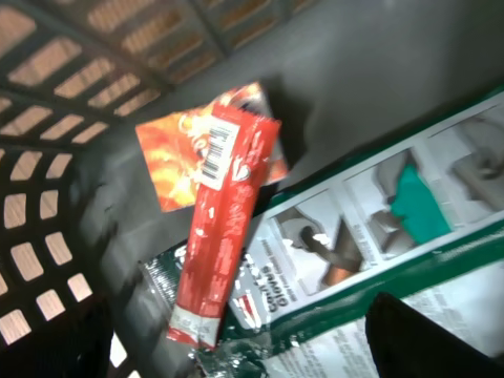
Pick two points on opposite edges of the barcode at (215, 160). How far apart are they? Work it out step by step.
True span ≈ 3.2 cm
Edges: (209, 185), (225, 121)
Span in pixels = sqrt((225 - 209)^2 + (185 - 121)^2) = 66 px
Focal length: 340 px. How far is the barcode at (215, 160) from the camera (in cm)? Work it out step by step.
Depth = focal length * true span / span in pixels = 340 * 3.2 / 66 = 16.5 cm
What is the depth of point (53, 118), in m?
0.157
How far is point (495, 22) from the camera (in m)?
0.173
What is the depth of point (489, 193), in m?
0.174
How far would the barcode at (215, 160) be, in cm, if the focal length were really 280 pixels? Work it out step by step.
Depth = focal length * true span / span in pixels = 280 * 3.2 / 66 = 13.6 cm
